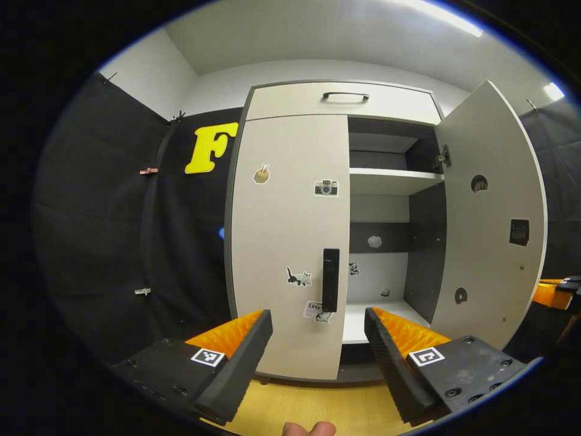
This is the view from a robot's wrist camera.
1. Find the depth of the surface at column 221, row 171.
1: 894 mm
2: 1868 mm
1
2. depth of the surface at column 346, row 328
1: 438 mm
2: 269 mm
1
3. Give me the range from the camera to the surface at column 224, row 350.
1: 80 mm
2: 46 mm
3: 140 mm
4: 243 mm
1
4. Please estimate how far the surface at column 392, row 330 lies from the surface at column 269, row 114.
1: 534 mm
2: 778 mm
1
